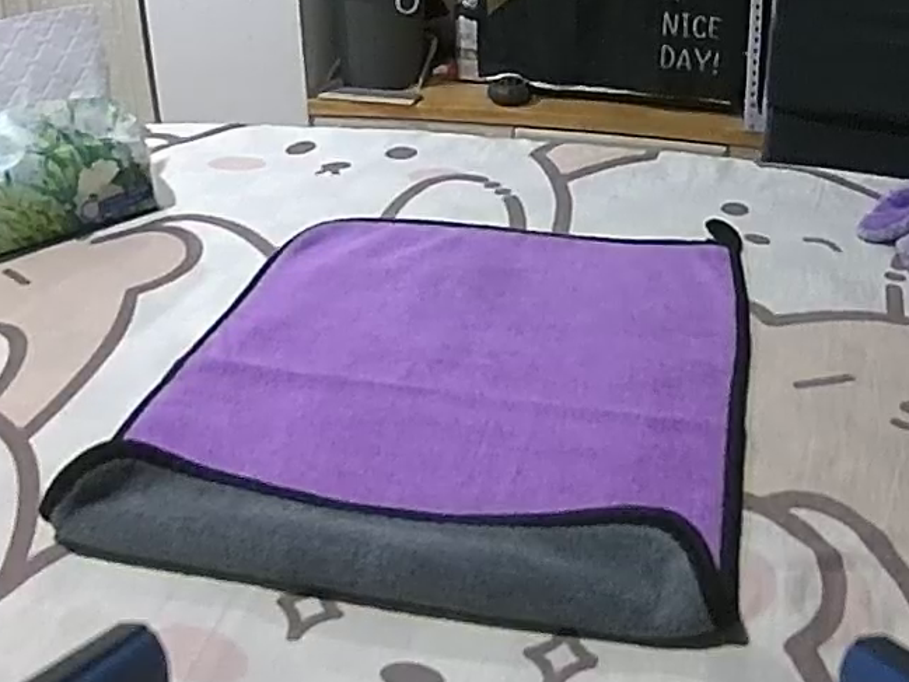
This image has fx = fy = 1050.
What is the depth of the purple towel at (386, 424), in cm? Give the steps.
True size ≈ 30.3 cm
Edge pixels: (134, 415), (738, 437)
Apparent size = sqrt((738 - 134)^2 + (437 - 415)^2) = 604 px
Depth = focal length * true size / apparent size = 1050 * 30.3 / 604 = 52.7 cm
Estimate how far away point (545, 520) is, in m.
0.433
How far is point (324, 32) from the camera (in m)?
2.410
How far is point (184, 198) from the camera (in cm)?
74.7
